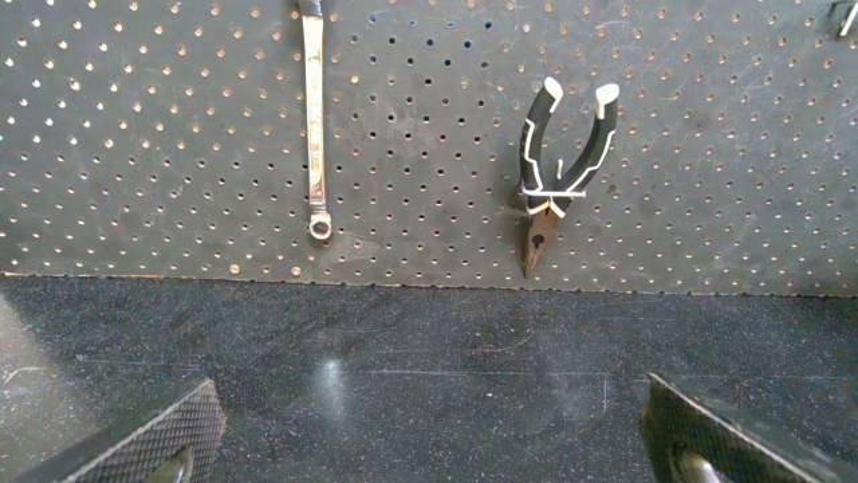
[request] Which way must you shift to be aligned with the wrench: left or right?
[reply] Left, I think.
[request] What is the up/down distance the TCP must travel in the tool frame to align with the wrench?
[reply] It's 7.4 centimeters up.
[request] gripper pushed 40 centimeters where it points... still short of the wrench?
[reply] No.
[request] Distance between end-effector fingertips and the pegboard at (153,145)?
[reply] It measures 32.4 centimeters.
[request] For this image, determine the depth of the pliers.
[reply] Approximately 32.7 centimeters.
